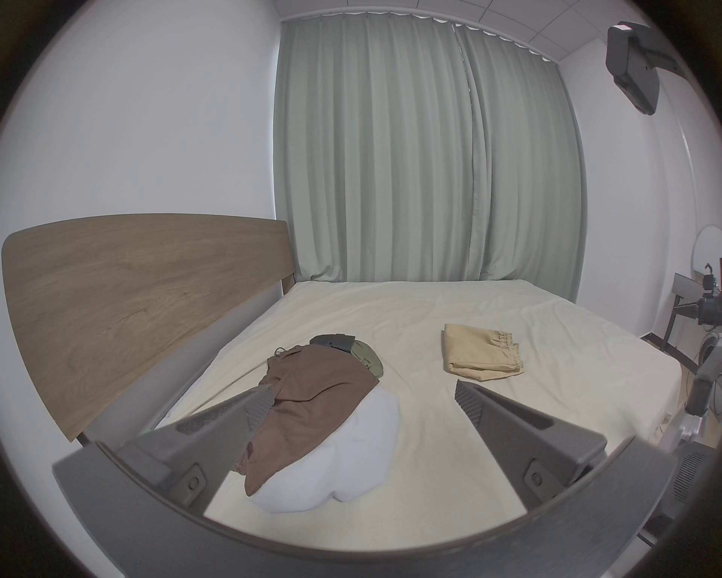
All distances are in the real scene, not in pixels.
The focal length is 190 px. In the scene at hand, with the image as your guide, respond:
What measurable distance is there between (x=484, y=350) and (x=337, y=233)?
3.971ft

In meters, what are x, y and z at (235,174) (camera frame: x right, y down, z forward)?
(-0.648, -0.600, 0.816)

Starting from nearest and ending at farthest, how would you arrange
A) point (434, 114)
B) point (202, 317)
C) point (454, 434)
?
1. point (454, 434)
2. point (202, 317)
3. point (434, 114)

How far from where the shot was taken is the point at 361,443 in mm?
298

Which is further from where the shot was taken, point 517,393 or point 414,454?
point 517,393

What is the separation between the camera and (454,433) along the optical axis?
1.055 feet

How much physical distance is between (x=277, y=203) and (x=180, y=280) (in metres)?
1.016

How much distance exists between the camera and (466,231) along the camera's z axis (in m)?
1.388

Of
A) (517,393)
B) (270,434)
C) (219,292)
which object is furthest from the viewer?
(219,292)

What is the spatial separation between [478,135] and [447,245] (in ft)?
2.961

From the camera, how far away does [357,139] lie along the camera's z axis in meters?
1.191

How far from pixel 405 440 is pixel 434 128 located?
173.4 centimetres

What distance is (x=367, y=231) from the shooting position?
141.2 centimetres

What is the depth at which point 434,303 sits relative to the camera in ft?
3.333

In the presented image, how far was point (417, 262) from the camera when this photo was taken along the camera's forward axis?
57.77 inches

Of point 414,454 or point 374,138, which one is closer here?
point 414,454

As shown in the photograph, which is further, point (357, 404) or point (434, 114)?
point (434, 114)

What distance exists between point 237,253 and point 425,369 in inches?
34.54

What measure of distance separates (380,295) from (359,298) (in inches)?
5.45

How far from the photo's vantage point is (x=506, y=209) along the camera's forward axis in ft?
4.173

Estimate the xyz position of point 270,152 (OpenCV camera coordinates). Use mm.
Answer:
(-657, -1003, 1172)

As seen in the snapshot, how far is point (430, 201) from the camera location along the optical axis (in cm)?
130.2

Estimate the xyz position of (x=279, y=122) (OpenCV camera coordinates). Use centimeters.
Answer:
(-59.4, -123.1, 109.6)
